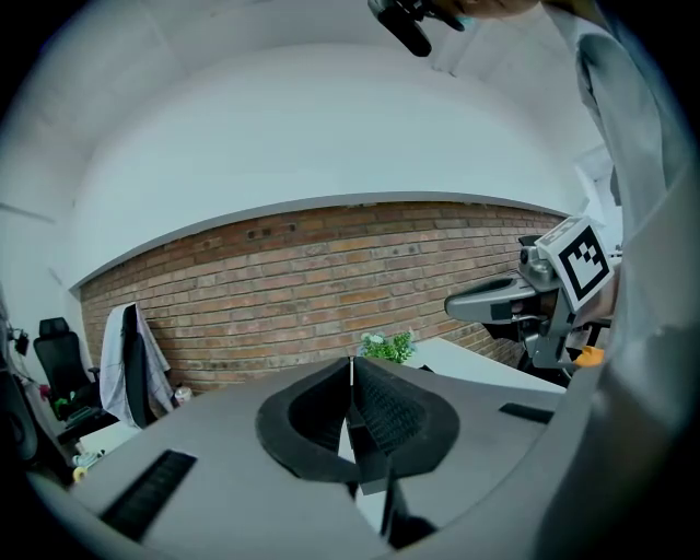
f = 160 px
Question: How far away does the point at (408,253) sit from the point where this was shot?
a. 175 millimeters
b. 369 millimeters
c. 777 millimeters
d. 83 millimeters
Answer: c

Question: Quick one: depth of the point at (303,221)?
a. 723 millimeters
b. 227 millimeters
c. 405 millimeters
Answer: a

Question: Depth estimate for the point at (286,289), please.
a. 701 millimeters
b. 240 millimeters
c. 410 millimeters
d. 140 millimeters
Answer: a

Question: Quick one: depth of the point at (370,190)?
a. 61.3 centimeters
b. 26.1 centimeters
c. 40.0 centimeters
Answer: a

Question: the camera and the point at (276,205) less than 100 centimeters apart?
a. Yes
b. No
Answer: a

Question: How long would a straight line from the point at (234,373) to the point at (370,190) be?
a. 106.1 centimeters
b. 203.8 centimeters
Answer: a

